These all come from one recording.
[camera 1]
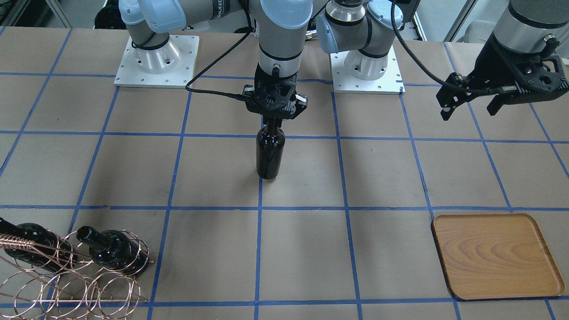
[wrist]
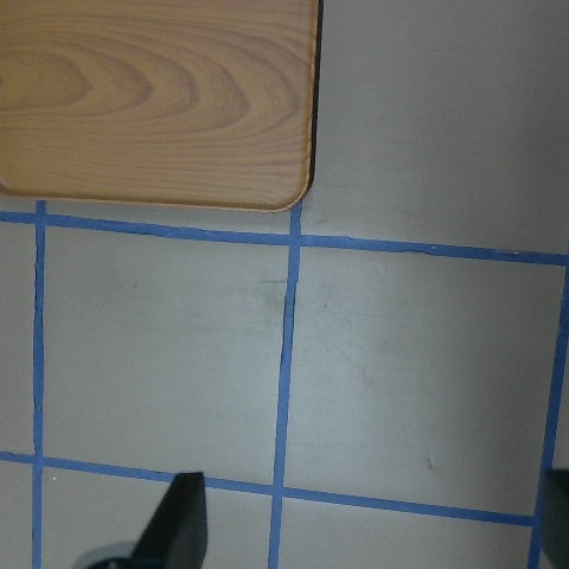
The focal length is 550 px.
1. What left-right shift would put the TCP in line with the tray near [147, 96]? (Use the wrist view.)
172 mm to the left
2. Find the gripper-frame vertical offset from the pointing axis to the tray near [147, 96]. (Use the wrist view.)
191 mm up
